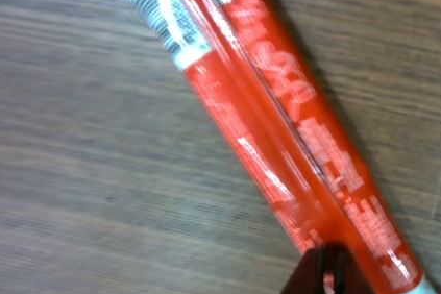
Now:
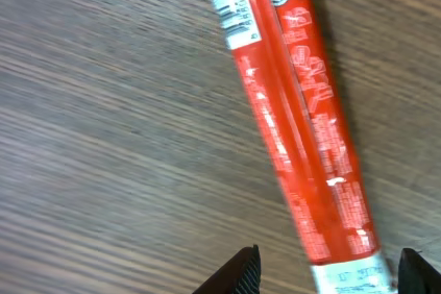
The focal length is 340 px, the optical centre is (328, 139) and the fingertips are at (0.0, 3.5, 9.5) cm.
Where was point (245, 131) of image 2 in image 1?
[226, 181]
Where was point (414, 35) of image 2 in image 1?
[403, 32]
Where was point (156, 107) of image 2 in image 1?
[125, 168]
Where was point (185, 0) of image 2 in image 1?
[132, 43]
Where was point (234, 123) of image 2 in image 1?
[211, 173]
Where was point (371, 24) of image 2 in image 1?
[348, 29]
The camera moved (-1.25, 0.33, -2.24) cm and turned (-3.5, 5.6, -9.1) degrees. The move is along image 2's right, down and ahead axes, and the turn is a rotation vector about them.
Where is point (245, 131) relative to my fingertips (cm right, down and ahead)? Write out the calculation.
In image 1: (226, 181)
Lens distortion: small
With the camera's turn undone = (226, 181) rotated by (3.5, -5.6, 9.1) degrees = (185, 141)
Parallax in x = 185 − 245 = -60 px
Pixels from centre = 185 − 328 = -143 px
Depth = (focal length × move right − pixels from centre × move ahead) ÷ parallax = (340 × (-1.25) − (-143) × (-2.24)) ÷ (-60) = (-425 − 320.32) ÷ (-60) = -745.32 ÷ (-60) = 12.4 cm
Right of the camera = (x − centre x) × depth ÷ focal length = (245 − 328) × 12.4 ÷ 340 = -3.0 cm
Down from the camera = (y − centre y) × depth ÷ focal length = (131 − 139) × 12.4 ÷ 340 = -0.3 cm
Offset = (right, down, depth) − fingertips = (-3.0, -0.3, 12.4) − (0.0, 3.5, 9.5) = (-3.0, -3.8, 2.9) cm
Between the fingers? no
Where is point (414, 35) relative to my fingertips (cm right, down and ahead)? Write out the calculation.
In image 1: (403, 32)
Lens distortion: small
With the camera's turn undone = (403, 32) rotated by (3.5, -5.6, 9.1) degrees = (388, 22)
Parallax in x = 388 − 414 = -26 px
Pixels from centre = 388 − 328 = 60 px
Depth = (focal length × move right − pixels from centre × move ahead) ÷ parallax = (340 × (-1.25) − 60 × (-2.24)) ÷ (-26) = (-425 − (-134.4)) ÷ (-26) = -290.6 ÷ (-26) = 11.2 cm
Right of the camera = (x − centre x) × depth ÷ focal length = (414 − 328) × 11.2 ÷ 340 = 2.8 cm
Down from the camera = (y − centre y) × depth ÷ focal length = (35 − 139) × 11.2 ÷ 340 = -3.4 cm
Offset = (right, down, depth) − fingertips = (2.8, -3.4, 11.2) − (0.0, 3.5, 9.5) = (2.8, -6.9, 1.7) cm
Between the fingers? no
